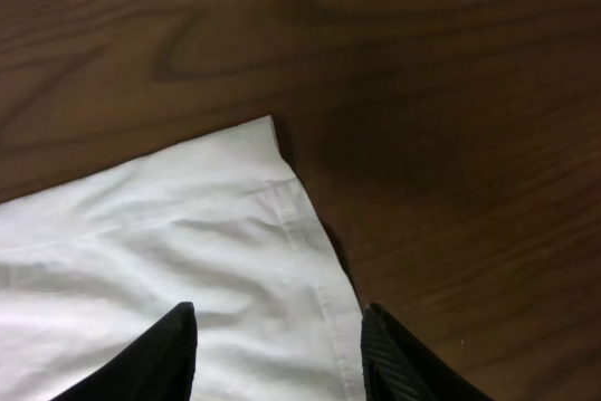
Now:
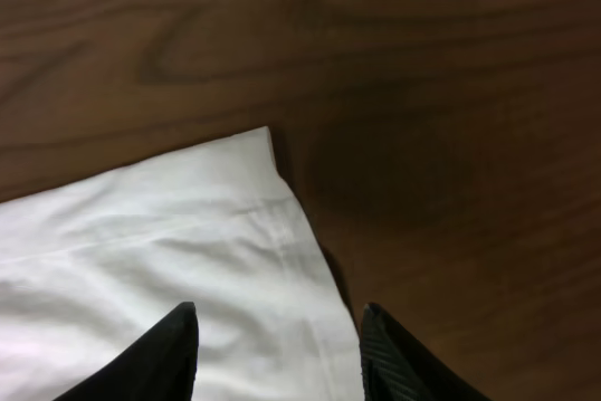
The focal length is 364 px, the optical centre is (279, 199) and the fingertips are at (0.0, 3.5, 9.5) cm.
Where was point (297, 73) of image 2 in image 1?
[296, 66]
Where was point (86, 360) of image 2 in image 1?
[116, 329]
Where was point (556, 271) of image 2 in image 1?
[533, 235]
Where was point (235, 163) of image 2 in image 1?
[243, 150]
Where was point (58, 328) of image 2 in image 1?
[90, 303]
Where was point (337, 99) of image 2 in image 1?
[333, 89]
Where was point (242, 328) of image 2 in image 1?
[254, 296]
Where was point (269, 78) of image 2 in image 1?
[271, 72]
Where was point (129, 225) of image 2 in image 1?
[149, 208]
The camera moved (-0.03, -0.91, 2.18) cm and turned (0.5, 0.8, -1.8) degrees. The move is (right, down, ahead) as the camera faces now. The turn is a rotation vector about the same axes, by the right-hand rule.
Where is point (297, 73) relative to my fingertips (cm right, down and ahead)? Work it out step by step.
Match in image 1: (296, 66)
Lens distortion: small
Corrected for the turn = (296, 66) rotated by (-0.5, -0.8, 1.8) degrees = (295, 70)
Shift in y = 70 − 73 = -3 px, too small to triangulate
Depth ≈ 19.3 cm
Right of the camera = (x − centre x) × depth ÷ focal length = (297 − 279) × 19.3 ÷ 364 = 1.0 cm
Down from the camera = (y − centre y) × depth ÷ focal length = (73 − 199) × 19.3 ÷ 364 = -6.7 cm
From the fingertips = (right, down, depth) − fingertips = (1.0, -6.7, 19.3) − (0.0, 3.5, 9.5) = (1.0, -10.2, 9.8) cm
Would the fingertips close on that exact spot? no
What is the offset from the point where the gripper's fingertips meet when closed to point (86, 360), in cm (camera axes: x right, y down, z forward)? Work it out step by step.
Match in image 1: (116, 329)
Lens distortion: small
Corrected for the turn = (116, 329) rotated by (-0.5, -0.8, 1.8) degrees = (105, 328)
Shift in y = 328 − 360 = -32 px
Pixels from centre = 328 − 199 = 129 px
Depth = (focal length × move down − pixels from centre × move ahead) ÷ shift = (364 × (-0.91) − 129 × 2.18) ÷ (-32) = (-331.24 − 281.22) ÷ (-32) = -612.46 ÷ (-32) = 19.1 cm
Right of the camera ≈ -10.3 cm
Down from the camera ≈ 8.5 cm
From the fingertips = (right, down, depth) − fingertips = (-10.3, 8.5, 19.1) − (0.0, 3.5, 9.5) = (-10.3, 5.0, 9.6) cm
Would the fingertips close on that exact spot? no
